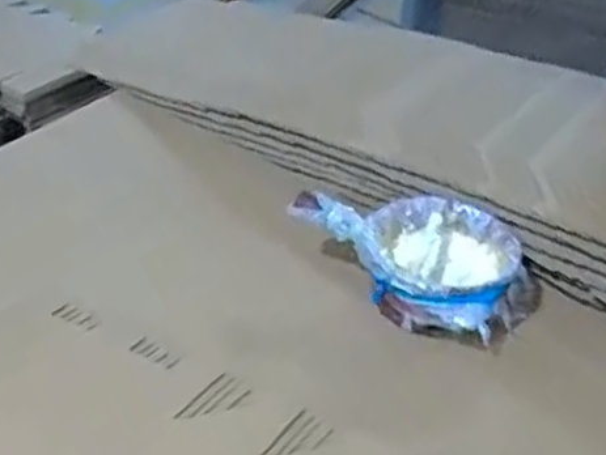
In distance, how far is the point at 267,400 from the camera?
2.673 ft

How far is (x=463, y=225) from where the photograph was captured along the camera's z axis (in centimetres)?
107.3

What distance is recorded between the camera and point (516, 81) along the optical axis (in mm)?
1220

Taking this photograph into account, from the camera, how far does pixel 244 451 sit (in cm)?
76.1

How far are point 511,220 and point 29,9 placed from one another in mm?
1993

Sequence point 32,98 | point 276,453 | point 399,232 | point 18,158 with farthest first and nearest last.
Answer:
point 32,98, point 18,158, point 399,232, point 276,453

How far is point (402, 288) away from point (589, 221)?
0.32 metres

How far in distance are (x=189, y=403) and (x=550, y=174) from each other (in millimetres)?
633

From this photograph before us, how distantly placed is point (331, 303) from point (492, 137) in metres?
0.37

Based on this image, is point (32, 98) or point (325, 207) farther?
point (32, 98)

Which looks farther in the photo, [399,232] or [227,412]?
[399,232]

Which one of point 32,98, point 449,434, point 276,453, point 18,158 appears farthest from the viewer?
point 32,98

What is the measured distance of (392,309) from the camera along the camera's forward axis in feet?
3.23

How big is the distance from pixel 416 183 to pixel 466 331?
26.8cm

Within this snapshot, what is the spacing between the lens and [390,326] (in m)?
1.03

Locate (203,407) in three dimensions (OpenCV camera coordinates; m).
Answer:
(-0.107, 0.193, 0.823)

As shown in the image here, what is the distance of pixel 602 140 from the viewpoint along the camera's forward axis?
114.1 cm

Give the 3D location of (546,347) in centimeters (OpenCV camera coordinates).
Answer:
(31.4, 15.5, 100.0)

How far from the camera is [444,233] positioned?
3.533ft

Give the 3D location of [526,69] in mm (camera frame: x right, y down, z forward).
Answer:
(358, -252, 1233)

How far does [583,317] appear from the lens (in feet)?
3.33

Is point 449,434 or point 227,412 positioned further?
point 449,434
